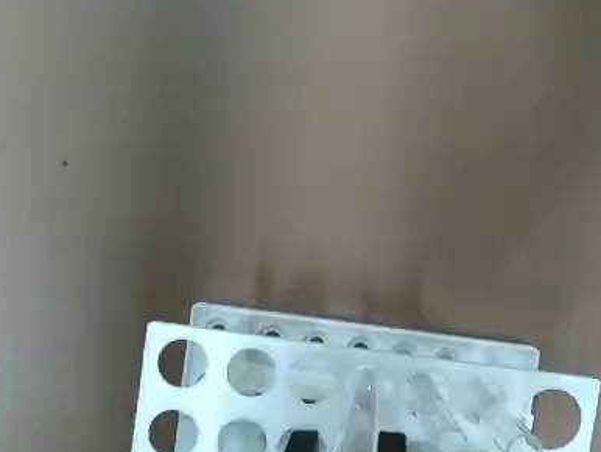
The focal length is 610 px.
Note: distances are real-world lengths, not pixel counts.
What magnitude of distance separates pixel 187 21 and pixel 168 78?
0.04 metres

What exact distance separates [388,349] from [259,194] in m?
0.13

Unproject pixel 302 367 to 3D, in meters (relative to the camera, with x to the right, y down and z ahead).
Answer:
(0.002, 0.067, 0.285)

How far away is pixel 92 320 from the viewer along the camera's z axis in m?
0.39

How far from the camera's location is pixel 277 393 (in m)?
0.28

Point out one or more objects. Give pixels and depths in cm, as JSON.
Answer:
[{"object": "rack", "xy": [193, 387], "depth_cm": 28.8}]

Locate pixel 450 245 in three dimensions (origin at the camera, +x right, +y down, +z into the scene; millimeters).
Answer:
(96, 12, 378)

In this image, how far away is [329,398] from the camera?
28.4cm

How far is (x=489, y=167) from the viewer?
378 mm

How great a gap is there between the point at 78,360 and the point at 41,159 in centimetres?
12.5

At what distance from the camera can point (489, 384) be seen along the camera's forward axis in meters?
0.28

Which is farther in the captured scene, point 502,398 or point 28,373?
point 28,373

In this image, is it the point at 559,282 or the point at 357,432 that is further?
the point at 559,282

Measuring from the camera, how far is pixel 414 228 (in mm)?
380

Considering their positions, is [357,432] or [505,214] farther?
[505,214]

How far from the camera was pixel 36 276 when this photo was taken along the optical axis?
393 millimetres

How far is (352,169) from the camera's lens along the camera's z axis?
0.38 meters

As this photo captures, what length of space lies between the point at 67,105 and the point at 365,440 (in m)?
0.31
